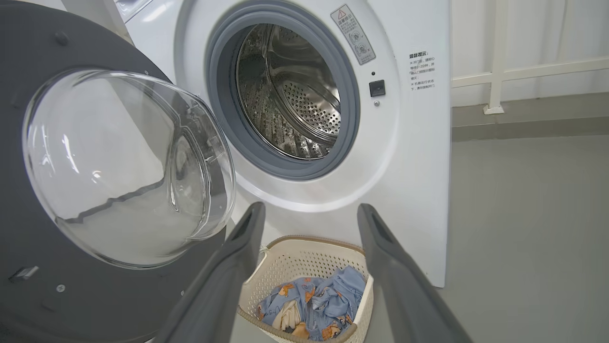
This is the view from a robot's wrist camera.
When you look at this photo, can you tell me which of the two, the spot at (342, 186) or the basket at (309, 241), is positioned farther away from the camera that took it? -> The basket at (309, 241)
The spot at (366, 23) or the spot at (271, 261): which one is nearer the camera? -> The spot at (366, 23)
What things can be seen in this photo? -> A front-loading washing machine with its door open, a basket holding clothes, a white railing, a grey floor and two dark gripper fingers.
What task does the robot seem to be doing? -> Loading or unloading laundry.
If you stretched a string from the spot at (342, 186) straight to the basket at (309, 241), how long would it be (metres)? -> About 0.19 meters
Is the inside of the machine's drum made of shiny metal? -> Yes, it is shiny metal.
